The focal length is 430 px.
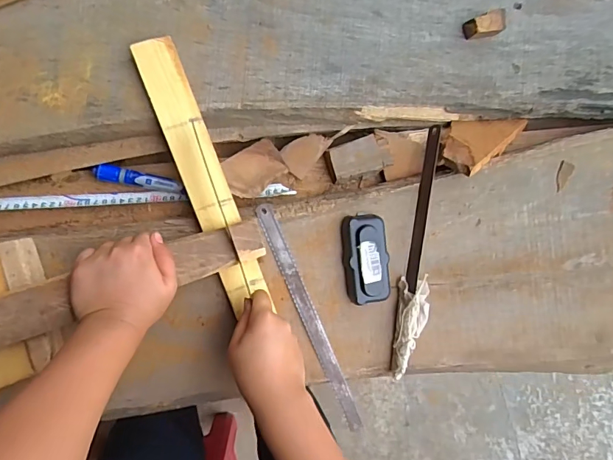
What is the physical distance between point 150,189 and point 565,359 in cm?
58.5

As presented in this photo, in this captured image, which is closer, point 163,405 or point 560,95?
point 163,405

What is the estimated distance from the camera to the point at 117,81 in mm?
489

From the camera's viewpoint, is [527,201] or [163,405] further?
[527,201]

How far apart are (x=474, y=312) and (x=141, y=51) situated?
0.51m

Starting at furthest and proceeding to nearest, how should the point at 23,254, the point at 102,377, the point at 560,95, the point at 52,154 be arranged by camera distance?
the point at 560,95 > the point at 52,154 > the point at 23,254 > the point at 102,377

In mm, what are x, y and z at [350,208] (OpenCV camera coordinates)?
(53, -26, 530)

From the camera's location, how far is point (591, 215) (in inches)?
22.65

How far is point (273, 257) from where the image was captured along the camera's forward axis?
1.719 feet

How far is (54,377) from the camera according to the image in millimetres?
327

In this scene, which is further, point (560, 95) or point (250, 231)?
point (560, 95)

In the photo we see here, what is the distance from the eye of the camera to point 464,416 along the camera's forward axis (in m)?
1.24

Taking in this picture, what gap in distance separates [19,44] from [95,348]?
357 millimetres

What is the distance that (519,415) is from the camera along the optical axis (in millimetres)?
1258

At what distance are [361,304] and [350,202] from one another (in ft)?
0.42

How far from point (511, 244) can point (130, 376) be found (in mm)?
499

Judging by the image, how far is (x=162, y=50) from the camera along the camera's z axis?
48.2 cm

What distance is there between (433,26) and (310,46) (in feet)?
0.53

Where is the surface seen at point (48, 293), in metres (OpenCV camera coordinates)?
(-0.257, 0.064, 0.428)

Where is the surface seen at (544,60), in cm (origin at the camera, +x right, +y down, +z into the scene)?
(30.6, -21.8, 56.6)

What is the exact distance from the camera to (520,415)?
1258 mm

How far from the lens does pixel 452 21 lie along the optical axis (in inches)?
21.68

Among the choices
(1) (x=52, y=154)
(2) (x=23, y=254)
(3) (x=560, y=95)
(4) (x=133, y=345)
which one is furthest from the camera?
(3) (x=560, y=95)
